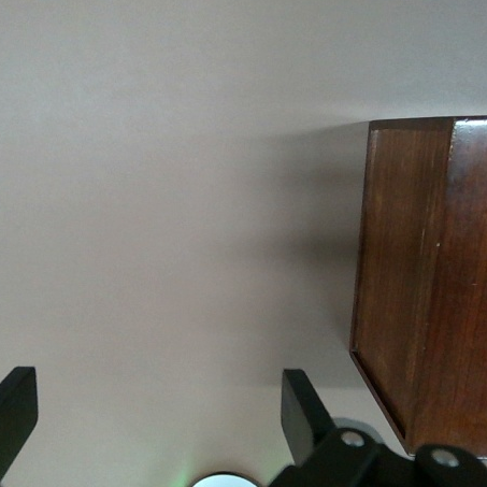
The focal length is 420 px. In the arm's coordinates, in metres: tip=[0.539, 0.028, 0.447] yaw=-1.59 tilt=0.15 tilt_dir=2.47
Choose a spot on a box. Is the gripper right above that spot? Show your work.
Box: pixel (440, 283)
Spot straight below the gripper: (205, 212)
Gap right in the picture ≈ 0.229 m
Gap up in the picture ≈ -0.034 m
Picture right, in the arm's axes = (cos(yaw), sin(yaw)) = (cos(-1.59), sin(-1.59)) = (-0.019, -1.000)
Picture up, in the arm's axes = (-sin(yaw), cos(yaw)) = (1.000, -0.019)
Move = gap right × picture right + gap up × picture up = 0.229 × (-0.019, -1.000) + (-0.034) × (1.000, -0.019) = (-0.038, -0.228) m
New position = tip + move = (0.539, 0.028) + (-0.038, -0.228) = (0.501, -0.200) m
Length of the move = √((-0.038)² + (-0.228)²) = 0.231 m
Lined up (within 0.02 m)? 0.231 ≥ 0.02, so no
